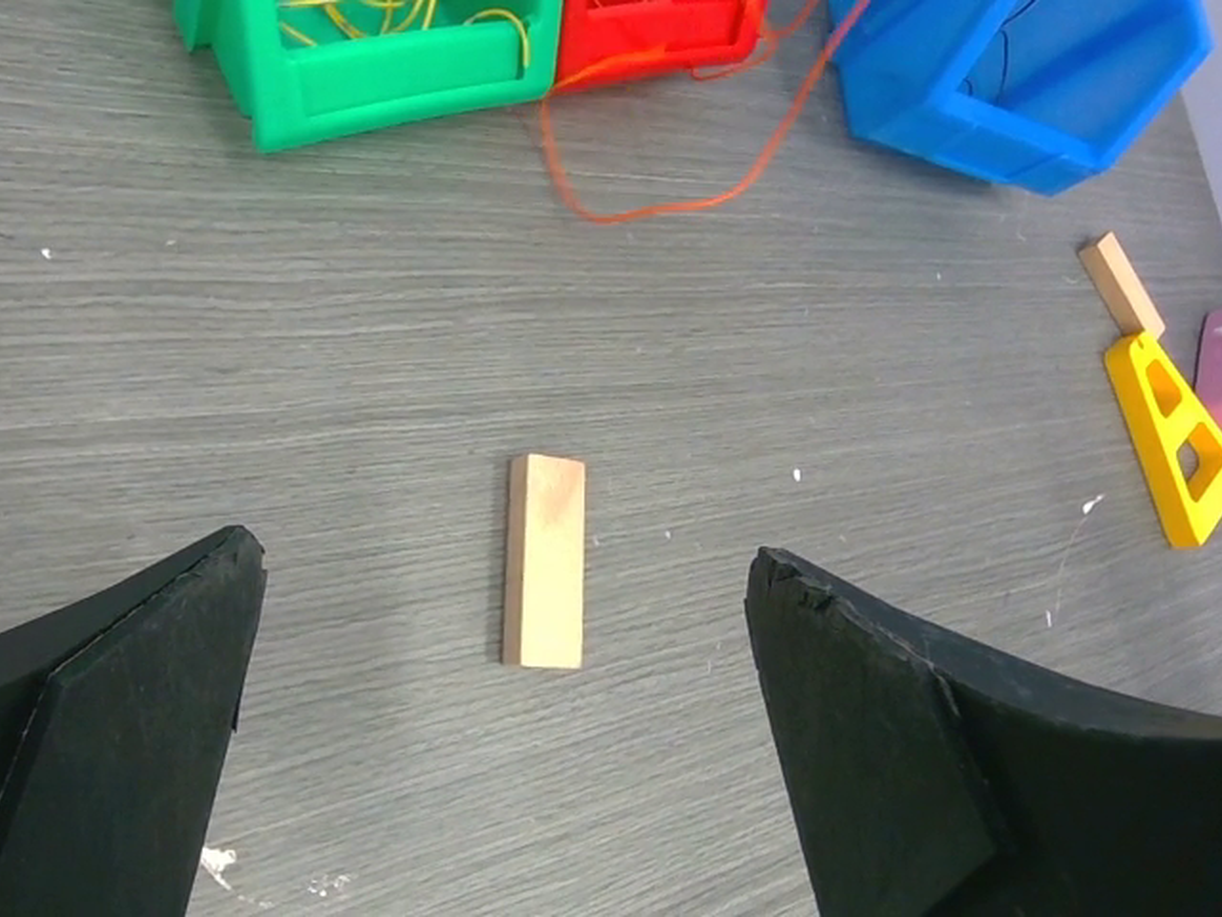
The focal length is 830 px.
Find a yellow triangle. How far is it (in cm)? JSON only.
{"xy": [1169, 419], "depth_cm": 51.0}
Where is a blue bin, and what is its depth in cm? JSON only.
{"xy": [1005, 86], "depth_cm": 49.6}
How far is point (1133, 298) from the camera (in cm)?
52.5
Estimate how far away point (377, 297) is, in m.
0.298
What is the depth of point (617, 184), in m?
0.362
